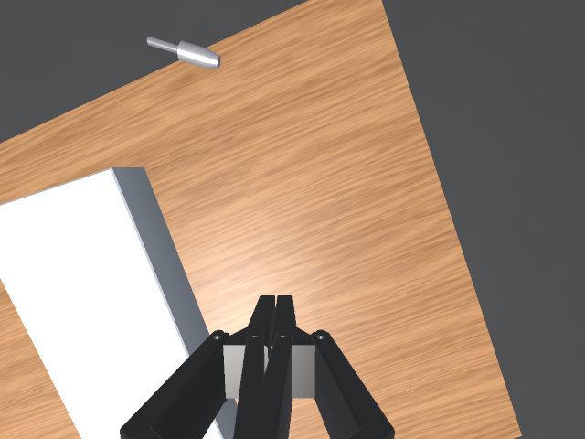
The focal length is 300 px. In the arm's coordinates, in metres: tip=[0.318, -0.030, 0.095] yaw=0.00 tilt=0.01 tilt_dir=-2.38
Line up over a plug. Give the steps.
Plug: at (189, 53)
Where the gripper would land: (278, 297)
Error right in the picture ≈ -0.043 m
Error up in the picture ≈ 0.138 m
Picture right, in the arm's axes = (cos(yaw), sin(yaw)) = (cos(0.00), sin(0.00)) = (1.000, 0.000)
Picture up, in the arm's axes = (-sin(yaw), cos(yaw)) = (0.000, 1.000)
Move = error right × picture right + error up × picture up = -0.043 × (1.000, 0.000) + 0.138 × (0.000, 1.000) = (-0.043, 0.138) m
Goal = tip + move = (0.318, -0.030) + (-0.043, 0.138) = (0.275, 0.108) m
Length of the move = √((-0.043)² + 0.138²) = 0.145 m
Lined up to begin with (within 0.02 m)? 0.145 ≥ 0.02, so no
